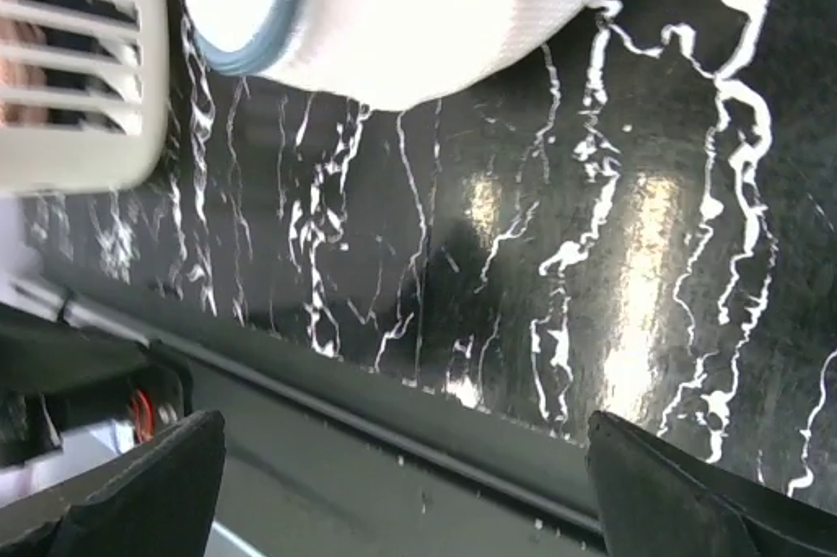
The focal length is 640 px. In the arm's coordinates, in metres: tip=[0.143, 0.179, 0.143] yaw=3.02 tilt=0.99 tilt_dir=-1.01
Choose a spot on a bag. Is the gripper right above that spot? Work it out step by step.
Bag: at (390, 28)
Where the gripper would land: (647, 352)
Gap right in the image ~ -0.050 m
Gap up in the image ~ 0.109 m
Image right, in the arm's axes = (cos(yaw), sin(yaw)) = (cos(3.02), sin(3.02)) = (-0.993, 0.121)
Image up, in the arm's axes = (-sin(yaw), cos(yaw)) = (-0.121, -0.993)
Move = gap right * image right + gap up * image up = -0.050 * (-0.993, 0.121) + 0.109 * (-0.121, -0.993) = (0.036, -0.114) m
New position = tip + move = (0.143, 0.179) + (0.036, -0.114) = (0.179, 0.065) m
Distance to move = sqrt(0.036**2 + (-0.114)**2) = 0.120 m
Lined up (within 0.02 m)? 0.120 >= 0.02, so no
